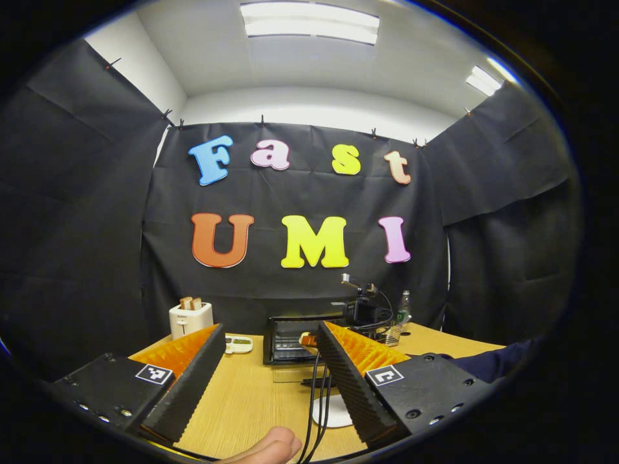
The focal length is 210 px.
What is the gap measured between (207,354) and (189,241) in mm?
909

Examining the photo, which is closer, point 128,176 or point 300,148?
point 128,176

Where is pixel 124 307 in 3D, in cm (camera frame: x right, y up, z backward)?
(-77.4, -37.1, -55.2)

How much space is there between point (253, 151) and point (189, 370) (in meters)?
1.178

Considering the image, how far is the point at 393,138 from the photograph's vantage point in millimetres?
1392

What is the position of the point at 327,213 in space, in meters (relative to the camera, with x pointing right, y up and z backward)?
(0.092, 0.106, -1.044)

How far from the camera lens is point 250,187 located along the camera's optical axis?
3.248 ft

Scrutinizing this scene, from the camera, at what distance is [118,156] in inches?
21.99

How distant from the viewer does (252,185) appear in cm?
99.5

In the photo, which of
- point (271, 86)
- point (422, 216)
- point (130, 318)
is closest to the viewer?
point (130, 318)

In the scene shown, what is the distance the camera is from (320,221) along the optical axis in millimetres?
1027

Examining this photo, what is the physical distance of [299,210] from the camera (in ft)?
3.332

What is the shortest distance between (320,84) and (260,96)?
28.80 inches

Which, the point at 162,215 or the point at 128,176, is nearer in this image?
the point at 128,176

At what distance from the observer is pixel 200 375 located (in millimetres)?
74

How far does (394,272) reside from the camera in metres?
1.000

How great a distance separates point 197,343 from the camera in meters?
0.098

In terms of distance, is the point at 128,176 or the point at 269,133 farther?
the point at 269,133

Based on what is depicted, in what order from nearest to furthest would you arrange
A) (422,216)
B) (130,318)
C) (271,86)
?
(130,318)
(422,216)
(271,86)

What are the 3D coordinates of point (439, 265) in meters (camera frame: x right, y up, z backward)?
(0.744, -0.205, -0.983)

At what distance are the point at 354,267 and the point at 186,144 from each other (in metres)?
1.235

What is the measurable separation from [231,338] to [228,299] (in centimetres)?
23.6

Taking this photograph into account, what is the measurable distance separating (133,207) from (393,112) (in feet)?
7.295
